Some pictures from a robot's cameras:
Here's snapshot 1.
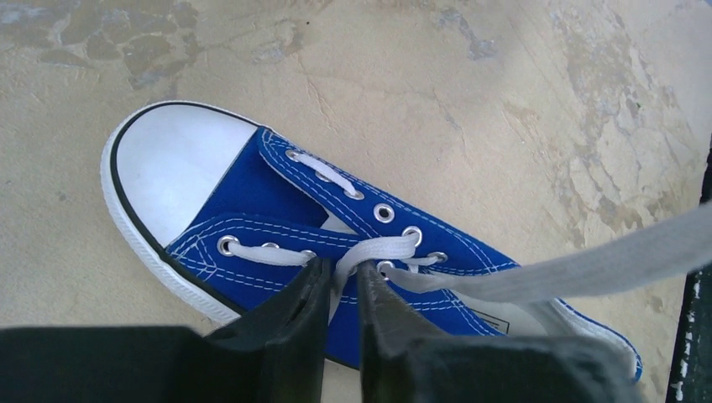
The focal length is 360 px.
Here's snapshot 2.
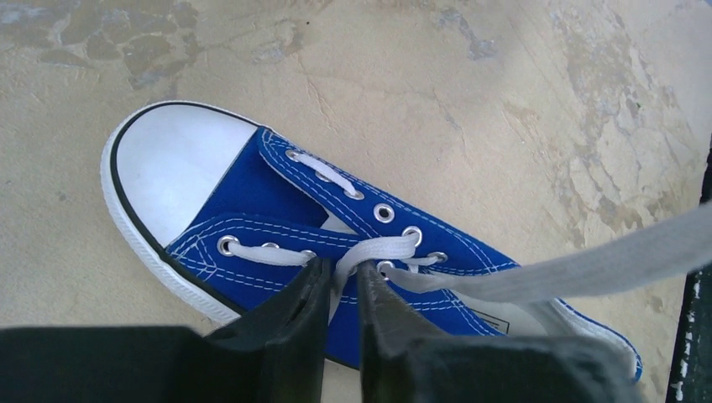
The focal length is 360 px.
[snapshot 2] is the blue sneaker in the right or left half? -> Left
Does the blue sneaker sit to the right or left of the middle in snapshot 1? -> Left
